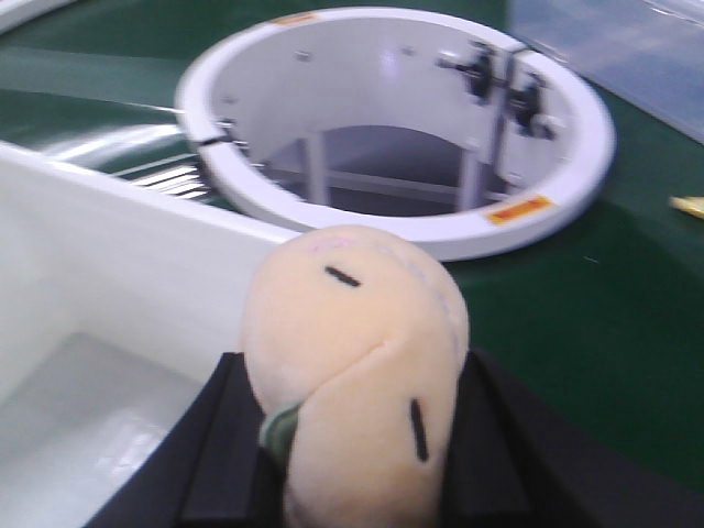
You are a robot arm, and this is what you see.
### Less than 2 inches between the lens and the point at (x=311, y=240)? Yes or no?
No

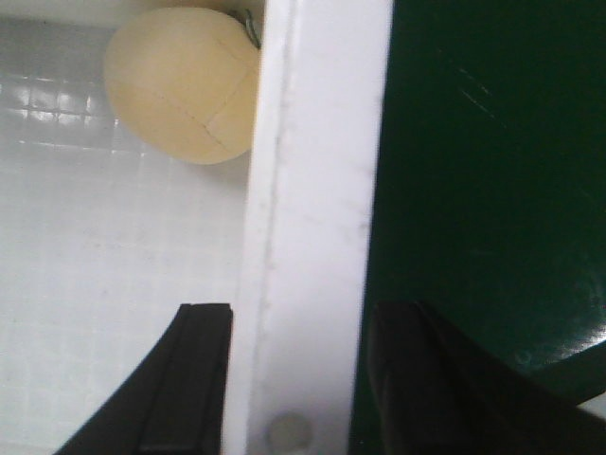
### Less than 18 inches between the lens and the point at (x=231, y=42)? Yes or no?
Yes

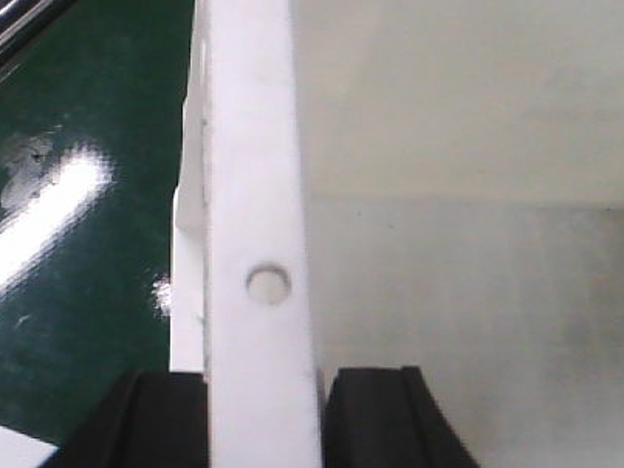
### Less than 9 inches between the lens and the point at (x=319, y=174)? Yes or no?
No

